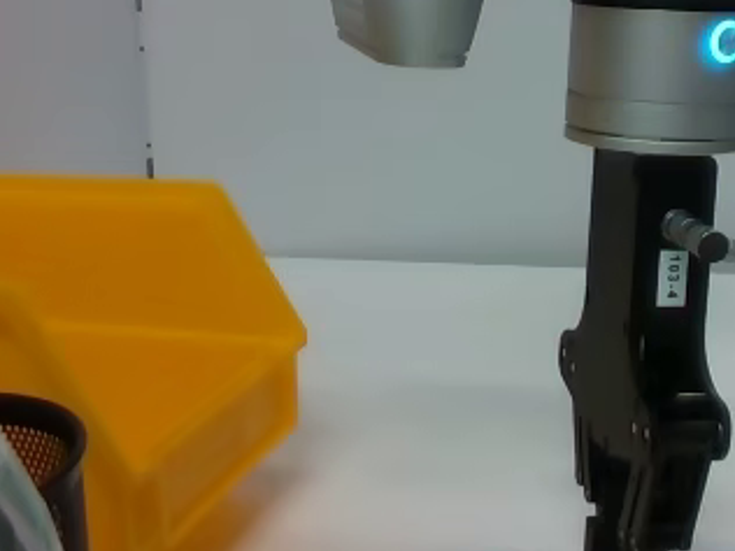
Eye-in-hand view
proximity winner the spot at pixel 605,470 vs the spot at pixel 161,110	the spot at pixel 605,470
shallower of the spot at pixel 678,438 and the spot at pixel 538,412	the spot at pixel 678,438
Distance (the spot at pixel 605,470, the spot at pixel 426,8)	16 cm
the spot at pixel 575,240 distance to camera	87 cm
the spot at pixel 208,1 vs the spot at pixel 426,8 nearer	the spot at pixel 426,8
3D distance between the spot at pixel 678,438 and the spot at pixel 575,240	47 cm
